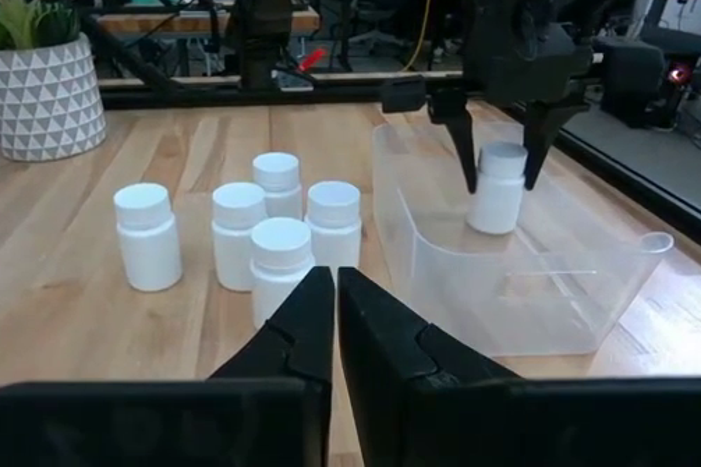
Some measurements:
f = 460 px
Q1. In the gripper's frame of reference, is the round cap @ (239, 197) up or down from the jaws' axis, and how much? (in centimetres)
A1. It's 4.0 cm down.

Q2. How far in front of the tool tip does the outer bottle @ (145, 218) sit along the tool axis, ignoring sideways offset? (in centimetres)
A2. Around 18.4 cm to go.

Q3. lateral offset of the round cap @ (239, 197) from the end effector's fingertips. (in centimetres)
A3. From here, 5.2 cm left.

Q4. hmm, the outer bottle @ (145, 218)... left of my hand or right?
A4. Left, that's it.

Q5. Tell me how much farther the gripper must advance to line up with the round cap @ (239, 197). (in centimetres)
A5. 19.3 cm or so.

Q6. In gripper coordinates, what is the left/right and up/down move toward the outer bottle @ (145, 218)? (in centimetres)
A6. It's 11.3 cm left and 5.2 cm down.

